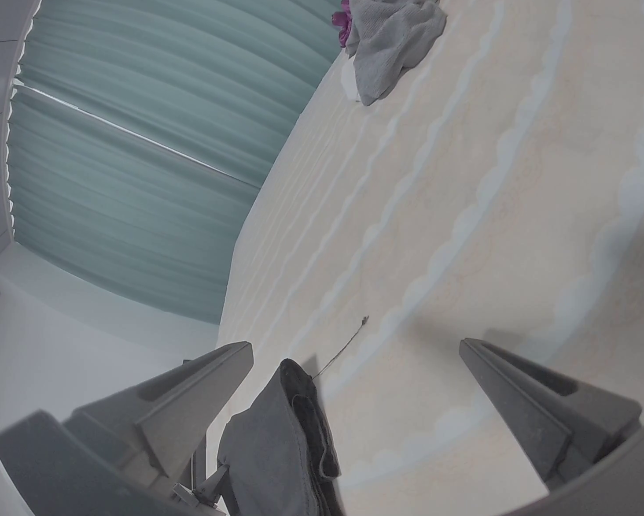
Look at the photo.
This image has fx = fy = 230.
What's the z-distance of the spot at pixel (x=271, y=311) from the camera? 15.1 inches
Which object lies further away from the lens, the spot at pixel (x=397, y=355) or the spot at pixel (x=314, y=170)? The spot at pixel (x=314, y=170)
If I'm looking through this camera, how far away is the spot at pixel (x=266, y=73)? 44.2 inches
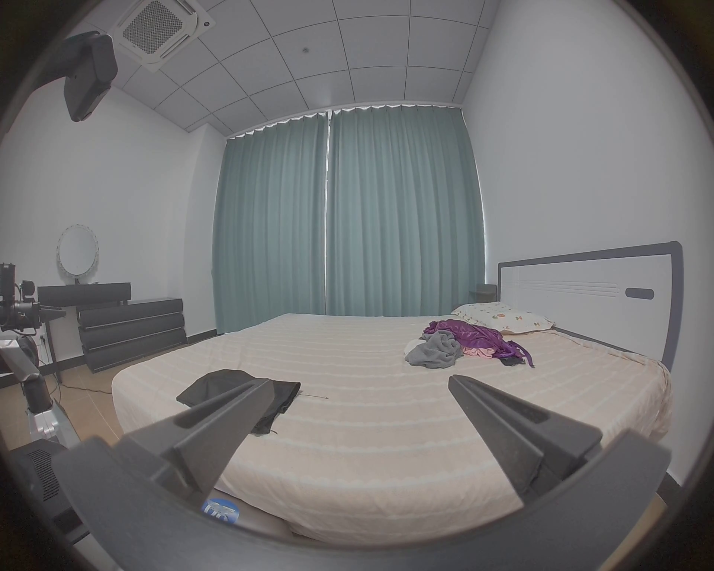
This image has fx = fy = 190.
What's the z-distance of the spot at pixel (x=248, y=261) from the camera? 85.0 inches
Which object lies further away from the lens, the spot at pixel (x=320, y=283) or the spot at pixel (x=324, y=423)? The spot at pixel (x=320, y=283)
If I'm looking through this camera, how far away is the spot at pixel (x=314, y=117)? 76.9 inches
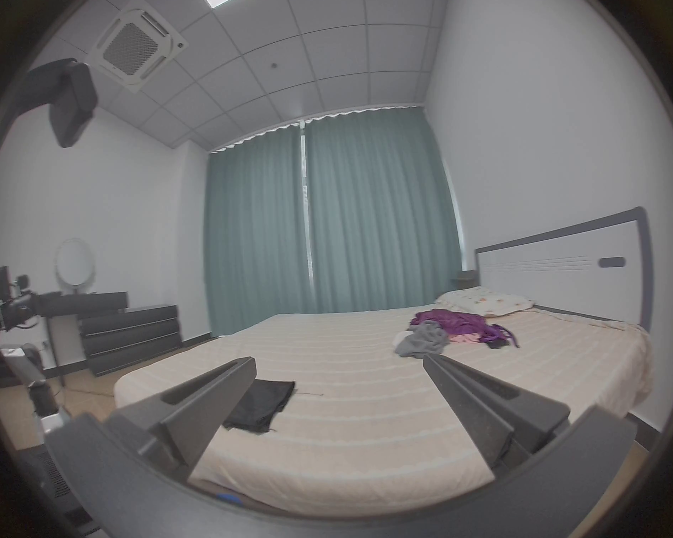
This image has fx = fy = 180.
What's the z-distance of the spot at pixel (x=282, y=127) from the camera? 84.3 inches
Which object lies further away from the lens, the spot at pixel (x=235, y=253) or the spot at pixel (x=330, y=354)? The spot at pixel (x=235, y=253)
If I'm looking through this camera, how far away is the spot at pixel (x=285, y=174)? 82.9 inches
